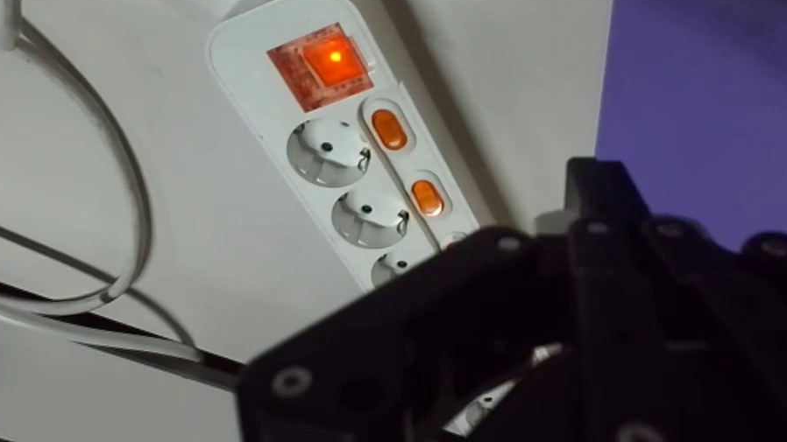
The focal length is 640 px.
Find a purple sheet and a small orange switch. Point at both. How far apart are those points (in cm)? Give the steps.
Purple sheet: pixel (727, 129), depth ~ 33.6 cm
Small orange switch: pixel (388, 128), depth ~ 29.7 cm
Difference in the image plane ~ 17.1 cm
Depth difference = 33.6 - 29.7 = 3.9 cm
Straight-line distance = sqrt(difference in the image plane**2 + depth difference**2) = sqrt(17.1**2 + 3.9**2) = 17.5 cm
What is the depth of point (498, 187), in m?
0.359
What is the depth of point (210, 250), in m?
0.385
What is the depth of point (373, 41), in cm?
27.2
